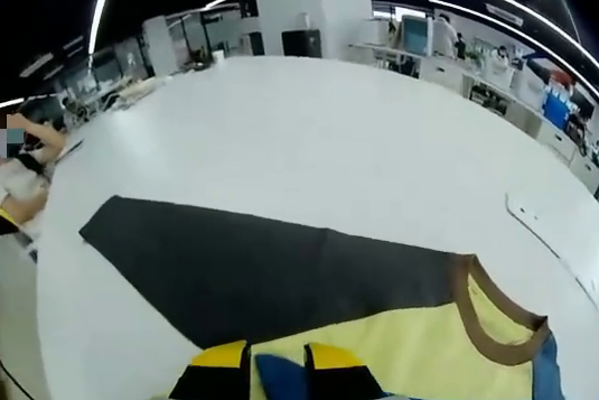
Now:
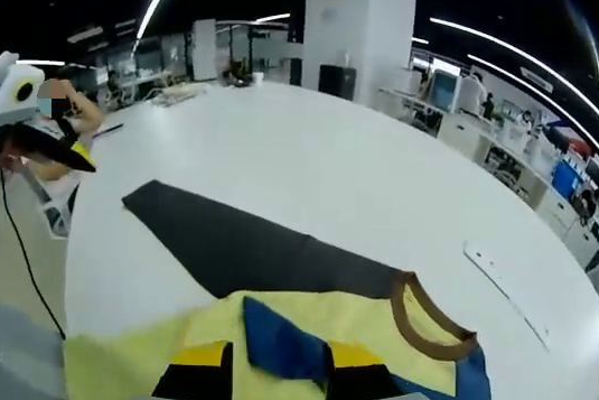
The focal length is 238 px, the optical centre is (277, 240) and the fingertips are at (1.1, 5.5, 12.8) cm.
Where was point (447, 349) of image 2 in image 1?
[521, 347]
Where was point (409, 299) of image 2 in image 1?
[476, 295]
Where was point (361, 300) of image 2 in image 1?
[422, 314]
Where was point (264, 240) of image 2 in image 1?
[269, 247]
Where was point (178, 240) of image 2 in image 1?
[153, 275]
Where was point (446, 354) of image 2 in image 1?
[521, 355]
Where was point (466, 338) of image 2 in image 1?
[538, 327]
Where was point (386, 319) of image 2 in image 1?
[457, 331]
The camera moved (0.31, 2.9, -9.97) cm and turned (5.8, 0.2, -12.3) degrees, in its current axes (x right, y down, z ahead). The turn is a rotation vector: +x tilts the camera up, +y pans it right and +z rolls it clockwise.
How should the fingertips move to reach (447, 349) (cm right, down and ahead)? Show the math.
Match in image 1: (521, 347)
Lens distortion: too large to triangulate
Estimated depth ≈ 19.4 cm
Right of the camera ≈ 19.0 cm
Down from the camera ≈ 12.1 cm
From the fingertips = (right, down, depth) - fingertips = (19.0, 12.1, 19.4) - (1.1, 5.5, 12.8) = (17.9, 6.6, 6.6) cm
Between the fingers? no
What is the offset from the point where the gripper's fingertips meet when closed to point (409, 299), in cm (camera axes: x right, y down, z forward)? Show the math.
Match in image 1: (476, 295)
Lens distortion: too large to triangulate
Estimated depth ≈ 24.4 cm
Right of the camera ≈ 15.6 cm
Down from the camera ≈ 7.0 cm
From the fingertips = (right, down, depth) - fingertips = (15.6, 7.0, 24.4) - (1.1, 5.5, 12.8) = (14.5, 1.5, 11.6) cm
Between the fingers? no
